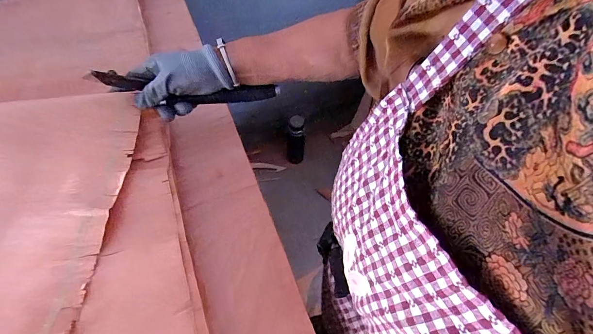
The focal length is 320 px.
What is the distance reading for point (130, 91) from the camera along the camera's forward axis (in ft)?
1.361

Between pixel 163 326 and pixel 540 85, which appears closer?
pixel 540 85

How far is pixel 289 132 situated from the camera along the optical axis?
1471 millimetres

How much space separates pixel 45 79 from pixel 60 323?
41.0cm

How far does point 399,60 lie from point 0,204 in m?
0.434

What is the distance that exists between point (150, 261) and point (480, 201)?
30.2 centimetres

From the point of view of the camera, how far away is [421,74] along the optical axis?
214 mm

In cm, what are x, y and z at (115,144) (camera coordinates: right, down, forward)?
(-22.9, -2.8, 39.9)

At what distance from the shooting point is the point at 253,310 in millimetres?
346

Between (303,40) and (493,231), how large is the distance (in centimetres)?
32.3

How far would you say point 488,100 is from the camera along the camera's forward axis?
0.165 metres

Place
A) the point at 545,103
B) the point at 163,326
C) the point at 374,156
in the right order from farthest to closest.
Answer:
the point at 163,326
the point at 374,156
the point at 545,103

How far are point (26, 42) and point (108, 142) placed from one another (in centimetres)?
36.3

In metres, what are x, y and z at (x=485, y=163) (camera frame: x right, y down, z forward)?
(0.098, -0.002, 0.163)

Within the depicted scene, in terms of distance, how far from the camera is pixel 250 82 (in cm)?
42.8

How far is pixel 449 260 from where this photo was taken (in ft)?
0.549

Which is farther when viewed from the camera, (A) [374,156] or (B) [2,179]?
(B) [2,179]

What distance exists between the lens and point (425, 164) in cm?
20.4

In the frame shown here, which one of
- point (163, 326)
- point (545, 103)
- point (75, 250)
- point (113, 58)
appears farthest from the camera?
point (113, 58)

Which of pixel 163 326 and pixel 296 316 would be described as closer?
pixel 163 326

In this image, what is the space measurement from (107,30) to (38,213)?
468 mm

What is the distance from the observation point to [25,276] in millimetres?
305

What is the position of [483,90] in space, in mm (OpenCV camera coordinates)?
(102, -42, 173)
